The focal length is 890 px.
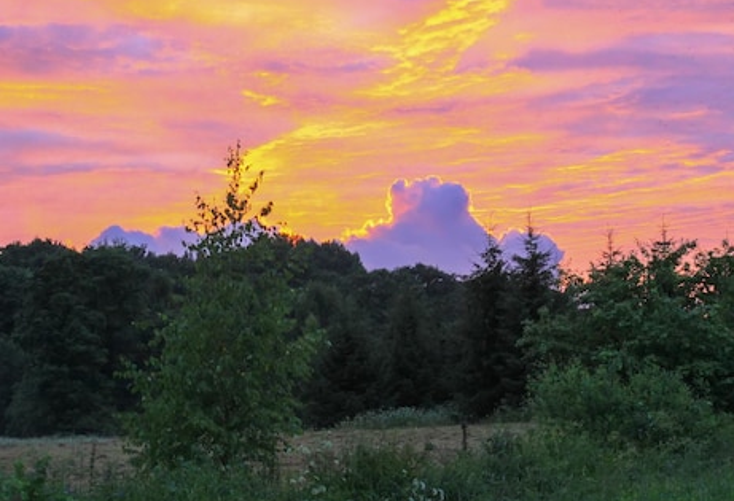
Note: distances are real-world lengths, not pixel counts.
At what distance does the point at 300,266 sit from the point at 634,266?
10.3 metres

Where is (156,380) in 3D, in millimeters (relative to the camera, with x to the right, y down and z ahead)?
(-2489, 1548, 10606)

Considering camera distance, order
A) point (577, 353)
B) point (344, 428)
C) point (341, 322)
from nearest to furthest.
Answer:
point (577, 353), point (344, 428), point (341, 322)

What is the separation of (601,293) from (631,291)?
24.7 inches

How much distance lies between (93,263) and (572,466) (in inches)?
2014

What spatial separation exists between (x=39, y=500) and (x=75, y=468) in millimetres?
4950

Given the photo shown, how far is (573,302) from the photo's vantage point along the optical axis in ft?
69.6

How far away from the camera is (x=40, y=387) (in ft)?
175

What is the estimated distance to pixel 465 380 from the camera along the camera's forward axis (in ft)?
123

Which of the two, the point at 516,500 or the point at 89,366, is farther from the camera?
the point at 89,366

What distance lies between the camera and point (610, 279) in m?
19.0

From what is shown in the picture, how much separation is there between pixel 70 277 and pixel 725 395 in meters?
45.9

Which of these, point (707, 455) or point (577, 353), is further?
point (577, 353)

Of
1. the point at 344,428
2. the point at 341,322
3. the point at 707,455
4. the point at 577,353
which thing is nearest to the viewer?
the point at 707,455

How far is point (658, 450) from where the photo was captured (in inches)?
504

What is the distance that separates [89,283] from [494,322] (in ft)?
97.4

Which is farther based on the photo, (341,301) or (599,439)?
(341,301)

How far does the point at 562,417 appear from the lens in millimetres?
14084

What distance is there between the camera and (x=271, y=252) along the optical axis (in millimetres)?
11244

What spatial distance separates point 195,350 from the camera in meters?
10.5

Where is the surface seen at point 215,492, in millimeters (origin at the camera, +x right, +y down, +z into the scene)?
(-1421, 2277, 8403)

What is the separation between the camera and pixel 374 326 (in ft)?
215

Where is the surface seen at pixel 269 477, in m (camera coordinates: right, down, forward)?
(-1.11, 2.60, 10.18)
